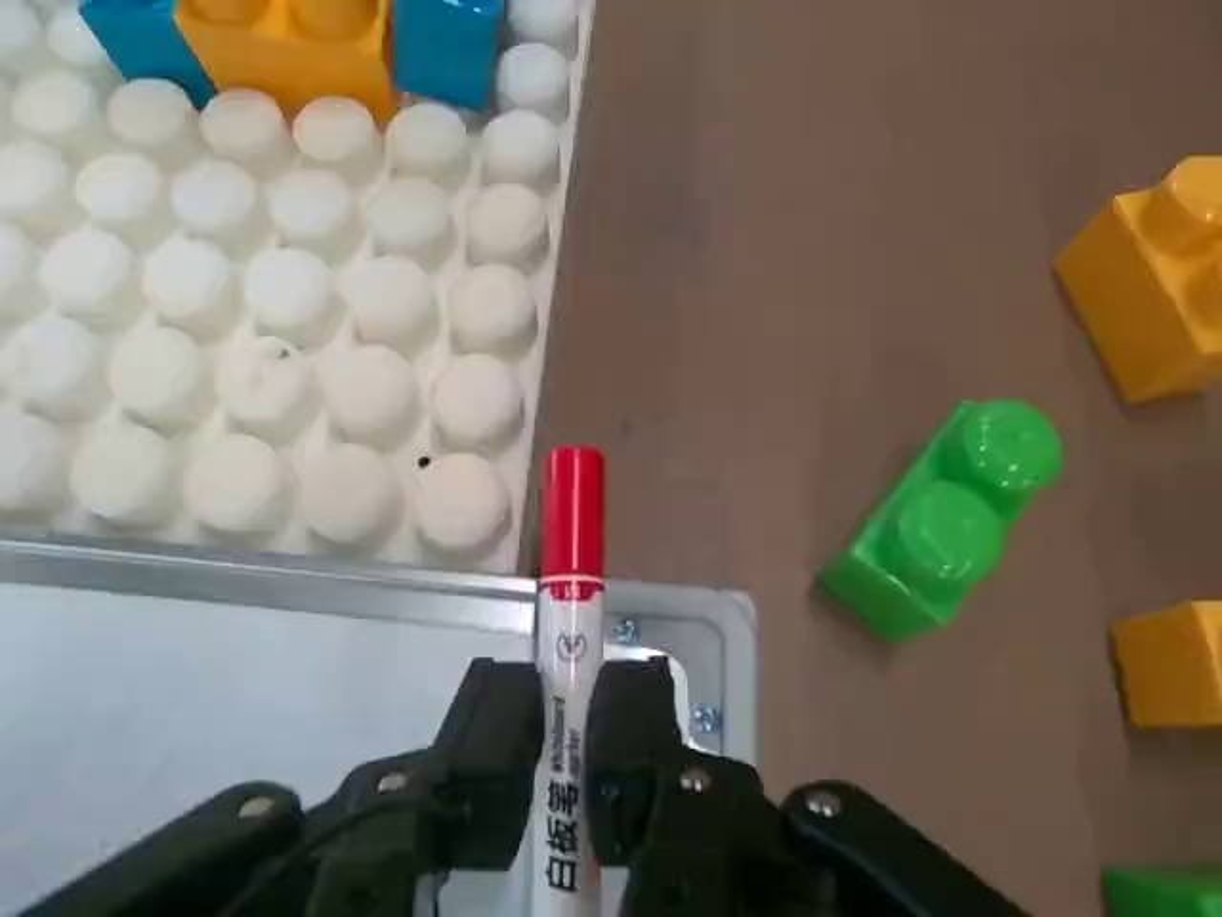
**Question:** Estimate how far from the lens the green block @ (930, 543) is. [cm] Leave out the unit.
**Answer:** 18

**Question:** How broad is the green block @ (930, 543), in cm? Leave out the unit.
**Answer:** 3

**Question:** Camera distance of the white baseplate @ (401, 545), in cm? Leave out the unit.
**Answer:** 20

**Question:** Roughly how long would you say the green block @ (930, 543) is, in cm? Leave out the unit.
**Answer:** 8

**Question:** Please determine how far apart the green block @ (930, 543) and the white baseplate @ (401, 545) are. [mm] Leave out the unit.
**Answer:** 139

